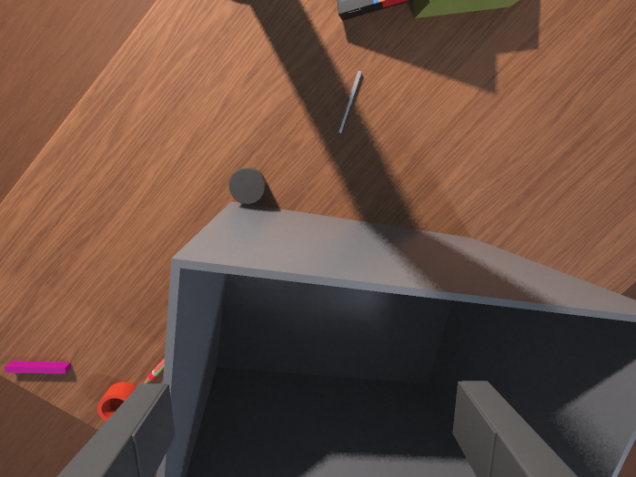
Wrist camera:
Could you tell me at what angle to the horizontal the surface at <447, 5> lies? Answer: 90 degrees
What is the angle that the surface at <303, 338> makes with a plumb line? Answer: 90 degrees
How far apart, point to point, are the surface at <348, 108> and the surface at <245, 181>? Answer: 0.14 metres
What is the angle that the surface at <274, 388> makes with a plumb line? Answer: 0 degrees
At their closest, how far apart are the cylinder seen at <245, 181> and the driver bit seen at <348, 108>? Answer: 0.09 metres
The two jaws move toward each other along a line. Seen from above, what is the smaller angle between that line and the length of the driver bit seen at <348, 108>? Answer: 71 degrees
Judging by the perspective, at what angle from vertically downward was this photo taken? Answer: 16 degrees
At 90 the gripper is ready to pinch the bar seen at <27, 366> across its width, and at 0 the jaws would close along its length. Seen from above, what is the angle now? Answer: 7 degrees
